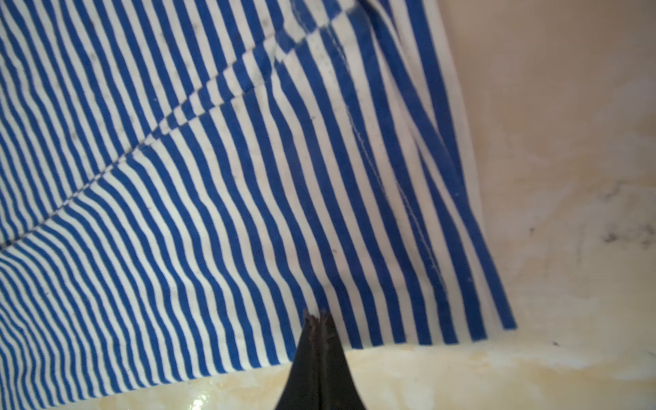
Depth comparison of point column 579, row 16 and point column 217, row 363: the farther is point column 217, row 363.
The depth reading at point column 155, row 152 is 10.3 cm.
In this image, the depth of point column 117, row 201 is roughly 11.4 cm.
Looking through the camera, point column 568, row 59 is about 7.2 cm away.
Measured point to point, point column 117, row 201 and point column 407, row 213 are 13.7 cm apart.
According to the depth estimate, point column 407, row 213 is 8.8 cm from the camera.
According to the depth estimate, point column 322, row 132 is 8.7 cm from the camera.
